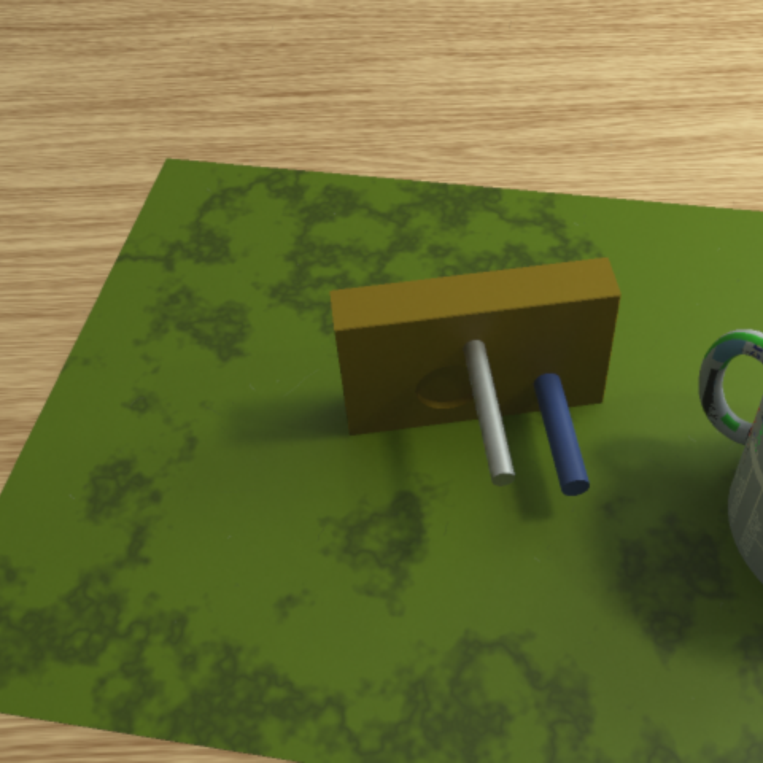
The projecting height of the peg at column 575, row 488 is 5.6 cm.
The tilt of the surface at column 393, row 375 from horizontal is 90°.
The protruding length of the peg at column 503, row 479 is 6.7 cm.
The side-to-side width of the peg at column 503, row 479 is 0.9 cm.
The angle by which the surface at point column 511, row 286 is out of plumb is 90°.
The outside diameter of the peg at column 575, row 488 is 1.2 cm.
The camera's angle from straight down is 39°.
